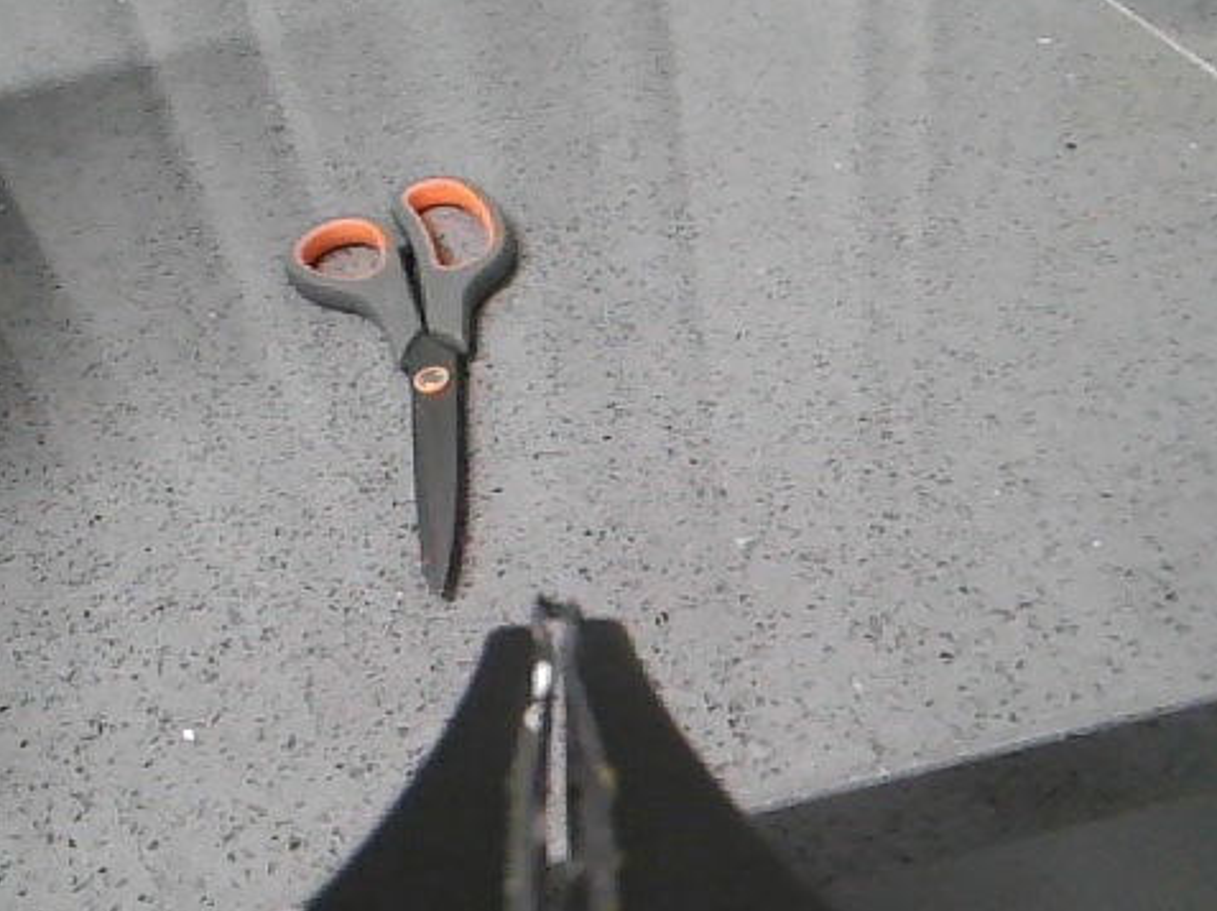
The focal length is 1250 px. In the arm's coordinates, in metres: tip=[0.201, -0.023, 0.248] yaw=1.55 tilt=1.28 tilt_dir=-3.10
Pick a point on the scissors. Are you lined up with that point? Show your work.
Scissors: pixel (422, 335)
Spot straight below the gripper: below the image
Offset right in the image ≈ -0.064 m
Offset up in the image ≈ 0.247 m
Image right, in the arm's axes = (cos(yaw), sin(yaw)) = (cos(1.55), sin(1.55)) = (0.021, 1.000)
Image up, in the arm's axes = (-sin(yaw), cos(yaw)) = (-1.000, 0.021)
Move = offset right × image right + offset up × image up = -0.064 × (0.021, 1.000) + 0.247 × (-1.000, 0.021) = (-0.248, -0.059) m
Target = tip + move = (0.201, -0.023) + (-0.248, -0.059) = (-0.047, -0.082) m
Distance to move = √((-0.248)² + (-0.059)²) = 0.255 m
Lined up (within 0.02 m)? 0.255 ≥ 0.02, so no
